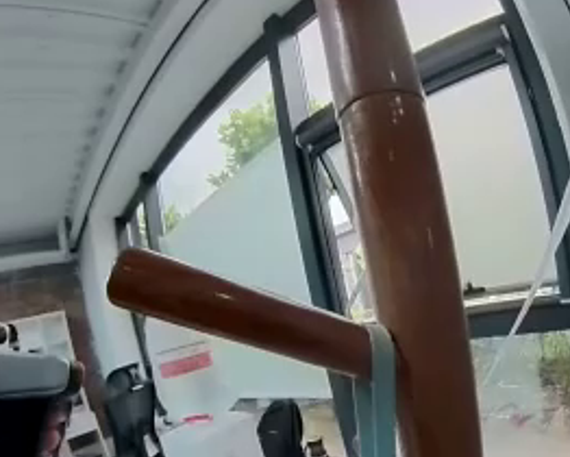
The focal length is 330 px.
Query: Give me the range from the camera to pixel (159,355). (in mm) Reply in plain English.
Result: Pixel (159,355) lies at roughly 1251 mm from the camera.
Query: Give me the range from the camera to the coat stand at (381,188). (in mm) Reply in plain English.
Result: The coat stand at (381,188) lies at roughly 110 mm from the camera.
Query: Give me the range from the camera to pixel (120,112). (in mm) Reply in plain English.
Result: Pixel (120,112) lies at roughly 2393 mm from the camera.
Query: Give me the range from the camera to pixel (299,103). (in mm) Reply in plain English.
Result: Pixel (299,103) lies at roughly 1623 mm from the camera.
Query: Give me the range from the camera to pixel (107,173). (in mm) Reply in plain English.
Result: Pixel (107,173) lies at roughly 2960 mm from the camera.
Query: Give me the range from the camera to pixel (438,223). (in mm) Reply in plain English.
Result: Pixel (438,223) lies at roughly 104 mm from the camera.
